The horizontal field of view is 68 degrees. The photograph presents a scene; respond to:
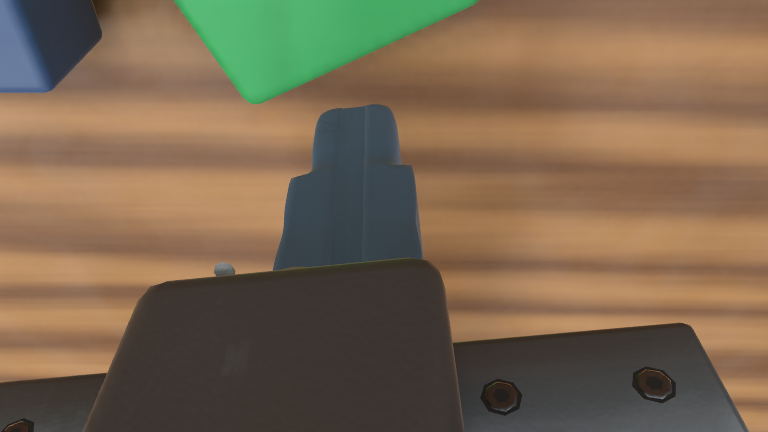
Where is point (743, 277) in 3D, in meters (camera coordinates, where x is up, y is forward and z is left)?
(-0.037, 0.338, -0.214)

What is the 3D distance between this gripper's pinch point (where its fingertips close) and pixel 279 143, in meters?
0.131

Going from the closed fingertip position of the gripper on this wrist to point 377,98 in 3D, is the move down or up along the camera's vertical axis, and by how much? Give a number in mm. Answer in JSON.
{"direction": "up", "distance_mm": 36}

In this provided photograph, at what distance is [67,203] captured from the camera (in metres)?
0.303

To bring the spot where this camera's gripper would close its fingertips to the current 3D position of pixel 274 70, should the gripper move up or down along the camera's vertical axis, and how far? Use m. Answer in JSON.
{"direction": "up", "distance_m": 0.036}

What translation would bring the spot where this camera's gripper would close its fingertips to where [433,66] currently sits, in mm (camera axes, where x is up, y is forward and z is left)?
(48, 95, -28)

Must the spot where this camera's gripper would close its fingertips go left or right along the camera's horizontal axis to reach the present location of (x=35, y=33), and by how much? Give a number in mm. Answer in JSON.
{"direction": "left", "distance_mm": 108}

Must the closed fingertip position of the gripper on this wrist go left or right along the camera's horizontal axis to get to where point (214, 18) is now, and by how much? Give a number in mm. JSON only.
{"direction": "left", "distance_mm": 53}

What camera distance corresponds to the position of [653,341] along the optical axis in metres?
0.071

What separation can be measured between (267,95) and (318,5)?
1.62 inches

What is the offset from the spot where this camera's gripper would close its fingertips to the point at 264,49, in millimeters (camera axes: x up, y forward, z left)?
(42, 49, 37)

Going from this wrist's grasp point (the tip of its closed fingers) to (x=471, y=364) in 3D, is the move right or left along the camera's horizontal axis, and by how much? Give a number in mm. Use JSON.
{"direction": "right", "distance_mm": 17}

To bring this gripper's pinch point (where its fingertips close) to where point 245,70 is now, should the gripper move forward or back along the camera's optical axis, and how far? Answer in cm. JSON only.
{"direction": "forward", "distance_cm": 5.4}

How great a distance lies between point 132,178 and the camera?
292 millimetres

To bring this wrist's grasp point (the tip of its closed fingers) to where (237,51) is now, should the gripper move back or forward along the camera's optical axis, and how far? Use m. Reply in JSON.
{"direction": "forward", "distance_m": 0.049}

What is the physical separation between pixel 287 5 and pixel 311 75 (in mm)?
27

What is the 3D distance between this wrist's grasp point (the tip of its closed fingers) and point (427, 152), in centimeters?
12.8

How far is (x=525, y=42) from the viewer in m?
0.245

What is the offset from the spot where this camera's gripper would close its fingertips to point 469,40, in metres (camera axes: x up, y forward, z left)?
(0.057, 0.088, -0.043)

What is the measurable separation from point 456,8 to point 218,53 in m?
0.087
